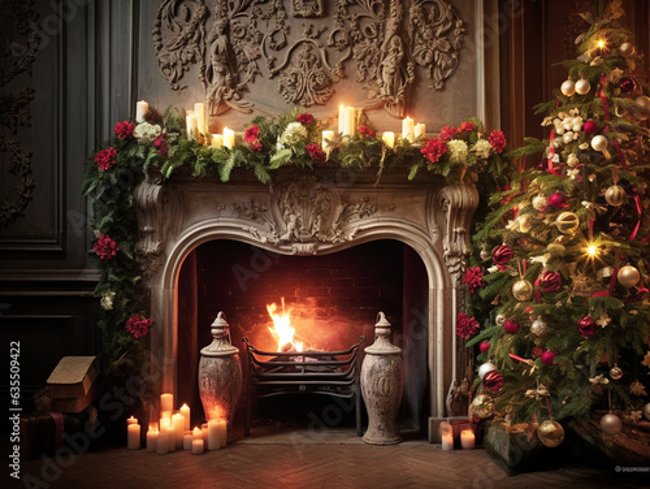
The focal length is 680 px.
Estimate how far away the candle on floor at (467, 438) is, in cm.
439.1
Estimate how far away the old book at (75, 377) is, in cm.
421.9
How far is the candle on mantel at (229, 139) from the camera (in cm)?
438.3
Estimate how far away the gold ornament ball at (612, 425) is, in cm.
353.1
